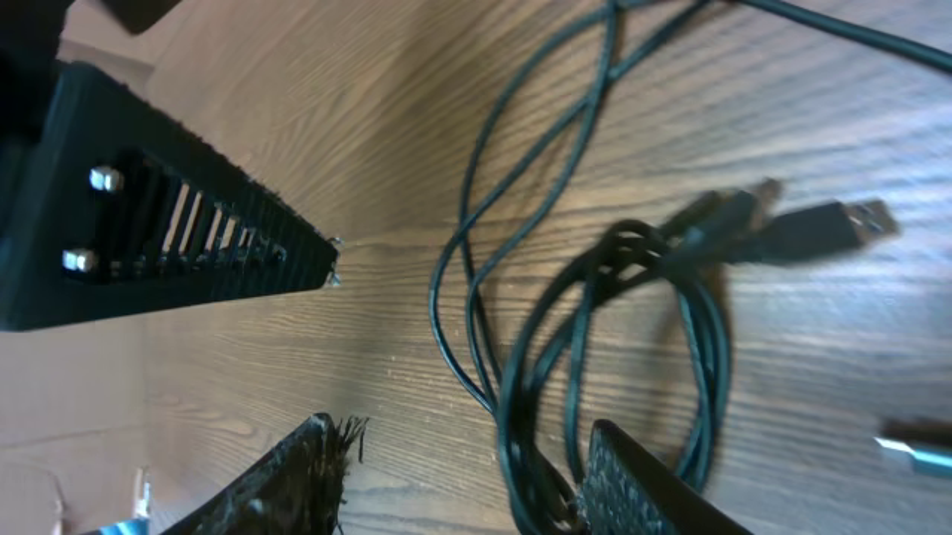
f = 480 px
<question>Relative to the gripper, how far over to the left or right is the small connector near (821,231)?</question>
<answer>right 4.5 in</answer>
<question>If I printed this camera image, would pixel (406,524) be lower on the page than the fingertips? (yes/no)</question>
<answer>yes</answer>
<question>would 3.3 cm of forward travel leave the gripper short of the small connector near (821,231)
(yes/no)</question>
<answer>yes</answer>
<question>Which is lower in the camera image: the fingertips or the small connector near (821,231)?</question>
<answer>the fingertips</answer>
